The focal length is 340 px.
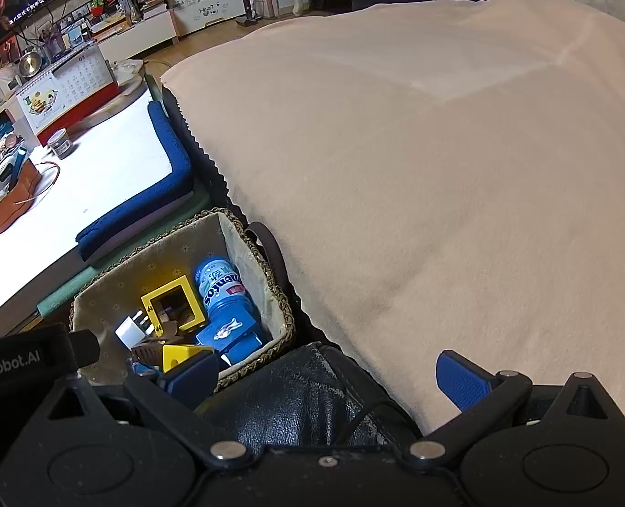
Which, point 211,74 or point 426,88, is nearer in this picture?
point 426,88

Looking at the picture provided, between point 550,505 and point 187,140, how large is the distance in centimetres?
53.9

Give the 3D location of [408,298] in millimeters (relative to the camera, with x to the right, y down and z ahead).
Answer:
(63, 30, 216)

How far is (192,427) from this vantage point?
0.060 meters

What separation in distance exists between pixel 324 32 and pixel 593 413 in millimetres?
691

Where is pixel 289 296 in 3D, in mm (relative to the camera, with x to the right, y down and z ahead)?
(-20, 38, 296)

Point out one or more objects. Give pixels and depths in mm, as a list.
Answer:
- beige blanket (457,175): 250 mm
- white plug adapter (129,331): 342 mm

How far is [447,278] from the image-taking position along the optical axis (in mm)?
210

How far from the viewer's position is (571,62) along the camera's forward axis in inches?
13.71

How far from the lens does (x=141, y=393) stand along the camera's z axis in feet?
0.236

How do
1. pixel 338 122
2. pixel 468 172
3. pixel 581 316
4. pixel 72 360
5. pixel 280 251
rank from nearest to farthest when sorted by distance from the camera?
pixel 72 360
pixel 581 316
pixel 468 172
pixel 280 251
pixel 338 122

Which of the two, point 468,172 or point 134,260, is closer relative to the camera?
point 468,172

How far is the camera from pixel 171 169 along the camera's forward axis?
47.0cm

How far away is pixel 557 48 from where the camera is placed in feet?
1.238

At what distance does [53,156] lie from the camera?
0.631 metres

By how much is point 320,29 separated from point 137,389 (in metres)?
0.698

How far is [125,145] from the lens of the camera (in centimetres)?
55.7

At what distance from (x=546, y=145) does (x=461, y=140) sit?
0.281 feet
